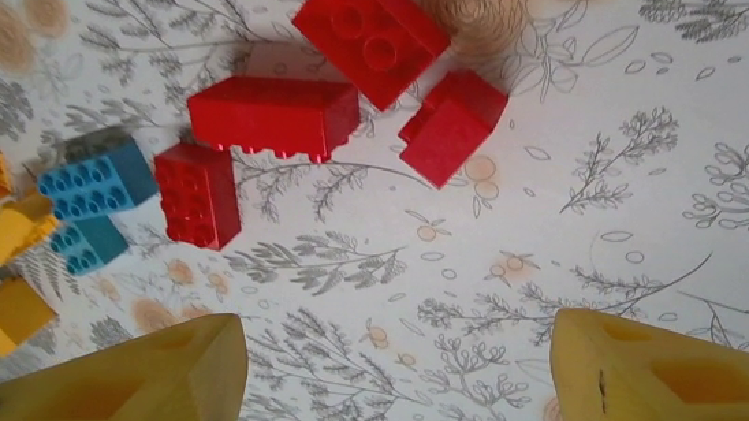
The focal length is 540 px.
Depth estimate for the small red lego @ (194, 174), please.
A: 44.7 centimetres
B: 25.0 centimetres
B: 25.0 centimetres
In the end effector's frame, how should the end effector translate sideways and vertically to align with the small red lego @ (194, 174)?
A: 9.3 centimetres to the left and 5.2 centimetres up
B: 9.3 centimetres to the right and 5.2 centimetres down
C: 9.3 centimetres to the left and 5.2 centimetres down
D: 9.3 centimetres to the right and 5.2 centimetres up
C: 9.3 centimetres to the left and 5.2 centimetres down
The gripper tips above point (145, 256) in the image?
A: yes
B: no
B: no
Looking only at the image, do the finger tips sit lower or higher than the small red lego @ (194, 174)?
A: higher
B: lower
B: lower
